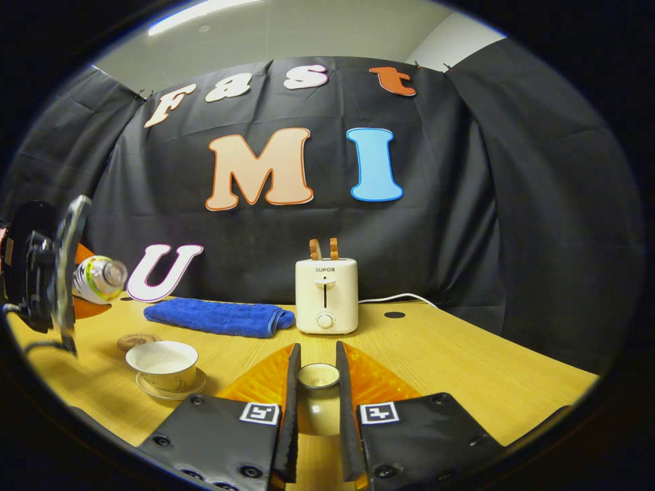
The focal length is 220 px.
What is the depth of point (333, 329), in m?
0.429
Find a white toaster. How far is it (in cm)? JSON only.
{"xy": [325, 275], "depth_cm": 43.0}
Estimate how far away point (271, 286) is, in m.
0.762
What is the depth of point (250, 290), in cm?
77.3
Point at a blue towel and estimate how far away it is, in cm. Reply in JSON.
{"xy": [237, 319], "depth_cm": 45.8}
